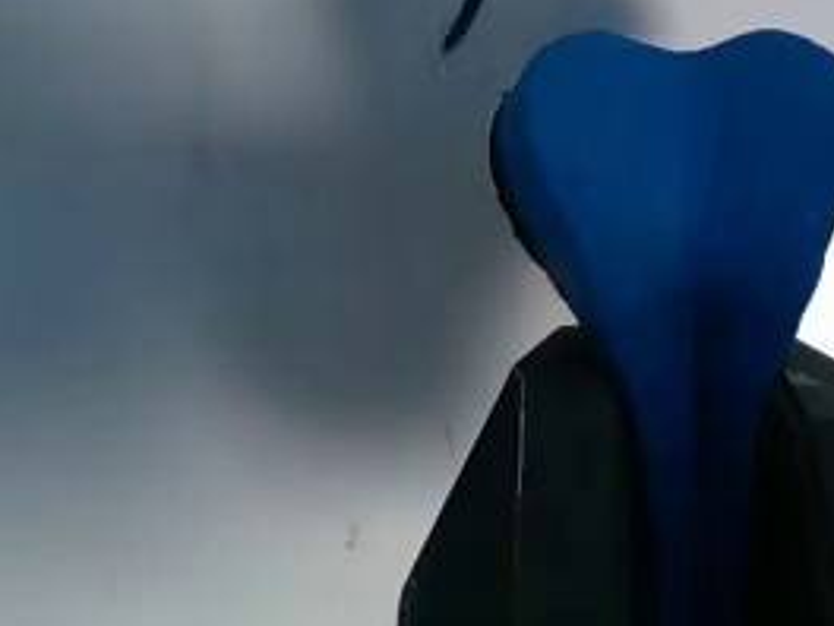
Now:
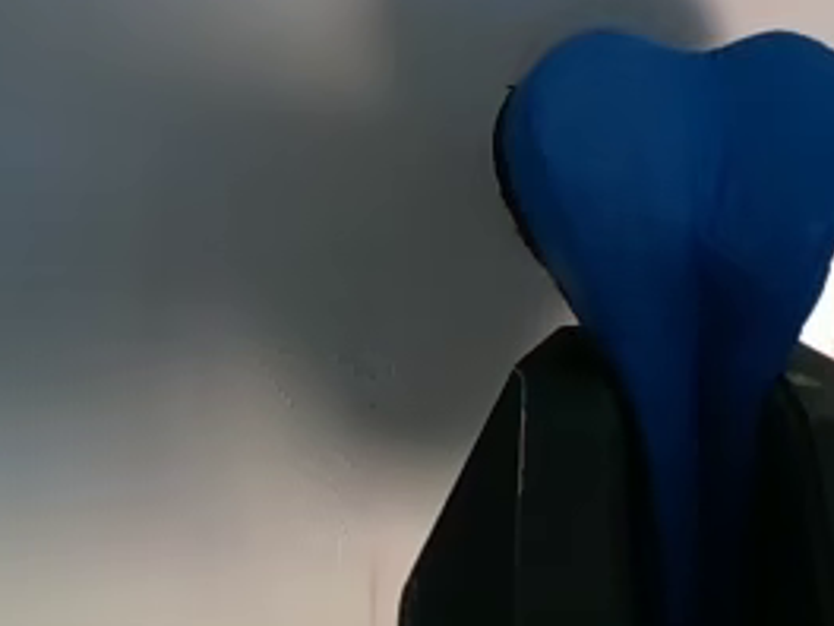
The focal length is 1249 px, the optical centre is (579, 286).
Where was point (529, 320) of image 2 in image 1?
hidden
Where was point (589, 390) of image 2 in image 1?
on the gripper
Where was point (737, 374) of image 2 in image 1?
on the gripper
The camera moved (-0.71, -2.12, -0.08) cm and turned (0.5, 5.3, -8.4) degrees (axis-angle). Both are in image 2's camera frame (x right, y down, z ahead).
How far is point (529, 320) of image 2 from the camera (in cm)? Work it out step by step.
Same point in image 1: hidden, so can't triangulate
Estimated depth: about 14.7 cm
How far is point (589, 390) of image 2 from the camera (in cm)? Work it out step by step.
Same point in image 1: it moves with the camera, so can't triangulate
Estimated depth: about 10.4 cm
